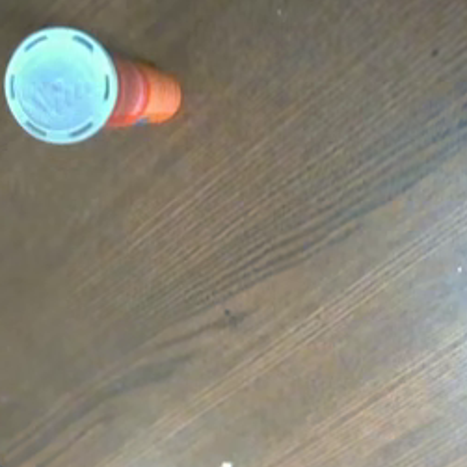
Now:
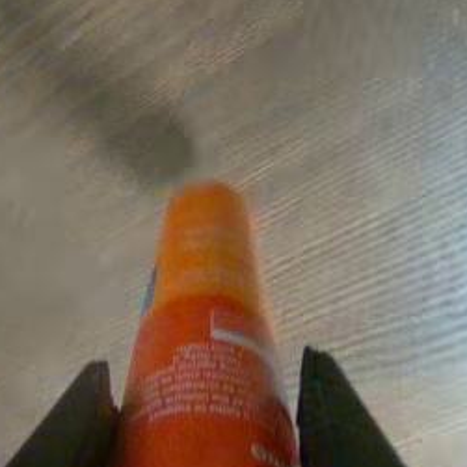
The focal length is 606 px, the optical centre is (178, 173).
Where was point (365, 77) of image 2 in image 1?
[231, 59]
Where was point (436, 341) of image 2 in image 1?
[318, 232]
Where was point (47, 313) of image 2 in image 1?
[52, 264]
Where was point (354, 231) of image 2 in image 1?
[246, 163]
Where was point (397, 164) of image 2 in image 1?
[263, 112]
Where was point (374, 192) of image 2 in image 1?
[253, 133]
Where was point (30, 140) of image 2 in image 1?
[28, 139]
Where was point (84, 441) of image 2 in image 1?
on the gripper
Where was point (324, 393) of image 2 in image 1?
on the gripper
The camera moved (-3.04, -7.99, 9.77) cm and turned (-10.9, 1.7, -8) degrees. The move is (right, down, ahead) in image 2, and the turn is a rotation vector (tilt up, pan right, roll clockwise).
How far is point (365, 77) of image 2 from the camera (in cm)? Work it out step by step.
Same point in image 1: (231, 59)
Lens distortion: small
Corrected for the turn = (231, 59) rotated by (10.9, -1.7, 8) degrees = (240, -58)
Shift in y = -58 - 77 = -135 px
Pixels from centre = -58 - 173 = -231 px
Depth = (focal length * move down - pixels from centre * move ahead) / shift = (606 * (-7.99) - (-231) * 9.77) / (-135) = (-4841.94 - (-2256.87)) / (-135) = -2585.07 / (-135) = 19.1 cm
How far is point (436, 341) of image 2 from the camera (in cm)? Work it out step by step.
Same point in image 1: (318, 232)
Lens distortion: small
Corrected for the turn = (318, 232) rotated by (10.9, -1.7, 8) degrees = (297, 134)
Shift in y = 134 - 341 = -207 px
Pixels from centre = 134 - 173 = -39 px
Depth = (focal length * move down - pixels from centre * move ahead) / shift = (606 * (-7.99) - (-39) * 9.77) / (-207) = (-4841.94 - (-381.03)) / (-207) = -4460.91 / (-207) = 21.6 cm
